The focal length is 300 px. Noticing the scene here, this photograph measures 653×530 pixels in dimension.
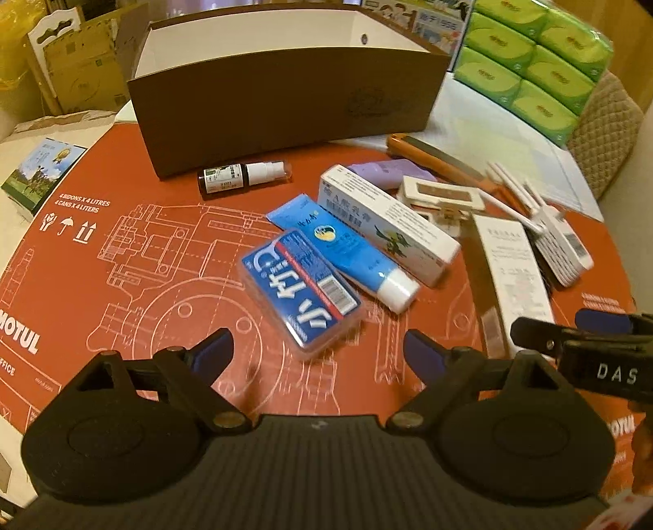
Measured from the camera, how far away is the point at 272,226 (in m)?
0.263

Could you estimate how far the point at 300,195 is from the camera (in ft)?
0.926

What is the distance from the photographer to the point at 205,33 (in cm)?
34.3

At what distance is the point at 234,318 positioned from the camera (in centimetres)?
21.4

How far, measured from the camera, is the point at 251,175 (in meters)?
0.273

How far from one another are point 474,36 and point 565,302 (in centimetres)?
49.1

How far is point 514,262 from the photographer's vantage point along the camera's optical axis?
22.2 centimetres

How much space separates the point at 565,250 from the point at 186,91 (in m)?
0.388

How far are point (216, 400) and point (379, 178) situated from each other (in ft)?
0.819

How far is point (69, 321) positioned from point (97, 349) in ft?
0.142

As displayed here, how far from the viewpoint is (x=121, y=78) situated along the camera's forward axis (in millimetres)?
784

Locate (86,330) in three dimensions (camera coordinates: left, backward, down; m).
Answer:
(0.189, -0.189, 0.058)

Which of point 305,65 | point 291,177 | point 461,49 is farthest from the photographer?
point 461,49

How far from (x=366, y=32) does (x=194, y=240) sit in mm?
427

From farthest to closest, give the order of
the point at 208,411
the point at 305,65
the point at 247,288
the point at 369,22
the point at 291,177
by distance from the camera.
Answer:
the point at 369,22 > the point at 291,177 > the point at 305,65 > the point at 247,288 > the point at 208,411

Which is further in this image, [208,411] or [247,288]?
[247,288]

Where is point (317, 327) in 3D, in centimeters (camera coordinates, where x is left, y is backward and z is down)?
(0.1, -18.5, 4.2)

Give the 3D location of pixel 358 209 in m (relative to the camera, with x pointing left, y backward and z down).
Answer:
(-0.032, -0.242, -0.039)

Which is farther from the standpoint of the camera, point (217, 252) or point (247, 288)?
point (217, 252)

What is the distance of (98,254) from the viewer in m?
0.227

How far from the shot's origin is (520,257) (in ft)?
0.738

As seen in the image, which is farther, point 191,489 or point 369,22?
point 369,22

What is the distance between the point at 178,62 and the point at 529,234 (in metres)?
0.533
